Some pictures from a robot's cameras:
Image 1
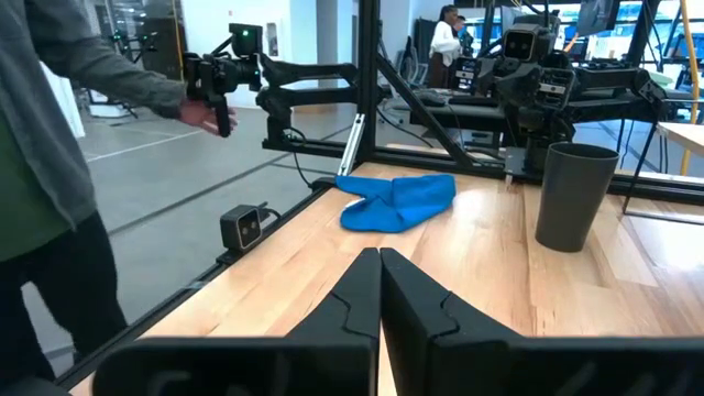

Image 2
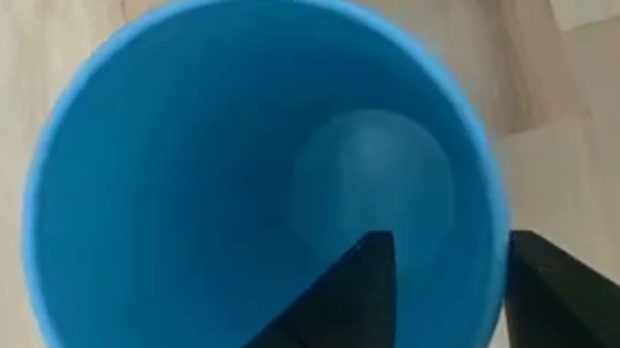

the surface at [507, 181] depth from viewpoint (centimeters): 20.3
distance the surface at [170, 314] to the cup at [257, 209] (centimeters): 5.5
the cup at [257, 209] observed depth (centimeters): 18.9
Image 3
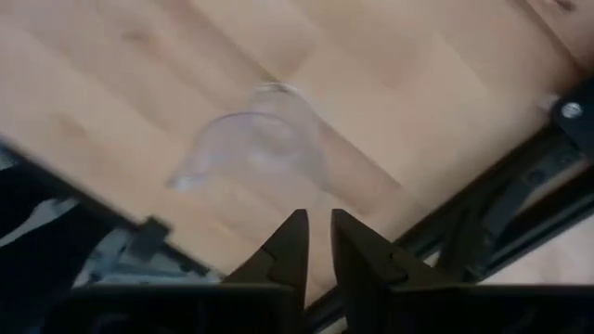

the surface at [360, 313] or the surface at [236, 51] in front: surface at [360, 313]
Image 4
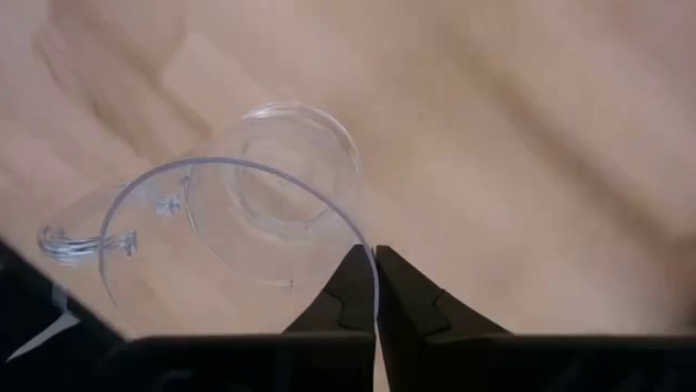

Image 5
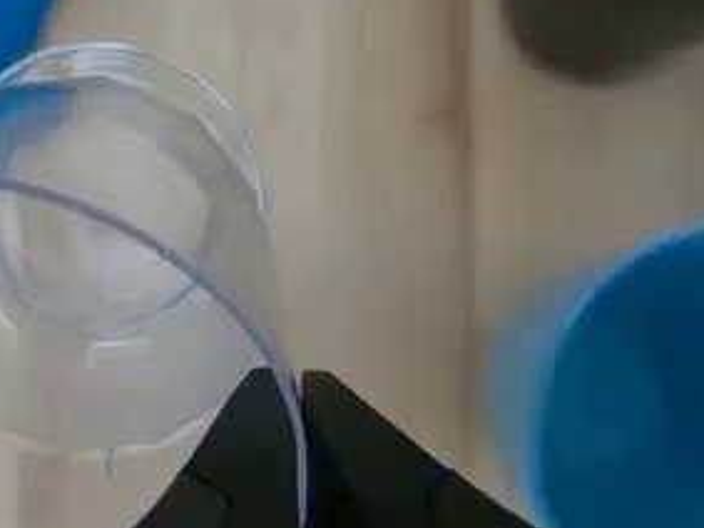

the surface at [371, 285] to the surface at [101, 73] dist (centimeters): 10.7
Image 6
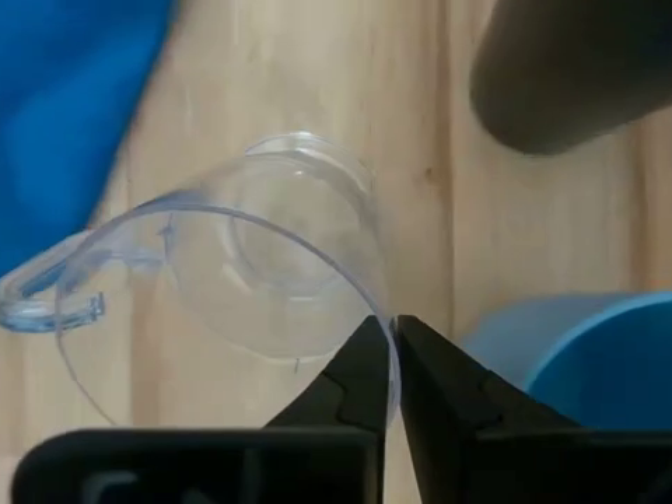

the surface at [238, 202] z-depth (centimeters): 19.2
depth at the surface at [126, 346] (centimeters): 20.1
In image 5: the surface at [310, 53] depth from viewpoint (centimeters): 25.1
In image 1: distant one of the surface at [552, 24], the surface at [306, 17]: surface at [306, 17]
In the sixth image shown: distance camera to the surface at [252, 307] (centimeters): 19.3
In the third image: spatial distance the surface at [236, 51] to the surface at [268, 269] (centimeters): 18.6
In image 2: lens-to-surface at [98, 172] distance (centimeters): 12.4
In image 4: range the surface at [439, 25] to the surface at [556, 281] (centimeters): 16.8
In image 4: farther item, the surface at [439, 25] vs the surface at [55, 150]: surface at [55, 150]
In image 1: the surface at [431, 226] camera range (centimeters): 53.2
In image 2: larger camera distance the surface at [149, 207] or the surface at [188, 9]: surface at [149, 207]
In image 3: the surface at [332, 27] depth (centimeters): 20.2
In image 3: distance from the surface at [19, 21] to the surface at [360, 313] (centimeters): 29.4
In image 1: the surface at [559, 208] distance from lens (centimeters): 46.0
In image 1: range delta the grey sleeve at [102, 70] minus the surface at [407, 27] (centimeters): -401.2
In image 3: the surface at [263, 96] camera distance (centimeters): 22.7
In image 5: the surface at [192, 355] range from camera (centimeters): 18.3
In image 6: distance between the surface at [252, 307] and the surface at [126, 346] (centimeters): 5.9
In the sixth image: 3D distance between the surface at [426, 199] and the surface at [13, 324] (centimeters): 18.7
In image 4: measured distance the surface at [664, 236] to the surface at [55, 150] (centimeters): 39.6
